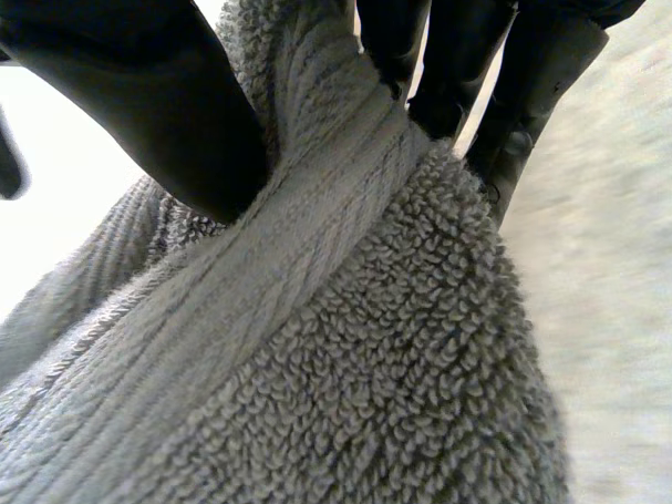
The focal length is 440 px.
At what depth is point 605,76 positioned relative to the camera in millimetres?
587

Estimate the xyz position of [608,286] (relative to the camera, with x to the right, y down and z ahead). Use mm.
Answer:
(356, 45, 569)

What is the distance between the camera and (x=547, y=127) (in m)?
0.626

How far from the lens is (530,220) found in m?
0.631

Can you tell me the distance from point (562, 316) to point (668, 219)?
0.173 metres

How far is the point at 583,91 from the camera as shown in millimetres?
601

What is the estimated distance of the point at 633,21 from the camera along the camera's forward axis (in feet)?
1.877

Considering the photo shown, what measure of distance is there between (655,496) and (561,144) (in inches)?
18.13

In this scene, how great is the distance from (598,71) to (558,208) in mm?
193

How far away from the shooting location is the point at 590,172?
23.22 inches

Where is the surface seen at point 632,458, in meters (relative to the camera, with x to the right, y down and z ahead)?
(0.370, 0.257, 0.541)

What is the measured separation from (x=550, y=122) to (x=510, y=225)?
0.512ft

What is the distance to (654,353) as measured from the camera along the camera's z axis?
1.755 feet

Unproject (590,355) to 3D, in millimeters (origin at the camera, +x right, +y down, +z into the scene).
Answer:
(337, 136, 575)

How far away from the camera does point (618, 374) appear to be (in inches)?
21.88

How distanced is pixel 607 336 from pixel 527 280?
120 mm

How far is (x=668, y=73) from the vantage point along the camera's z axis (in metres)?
0.547

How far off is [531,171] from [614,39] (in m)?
0.198
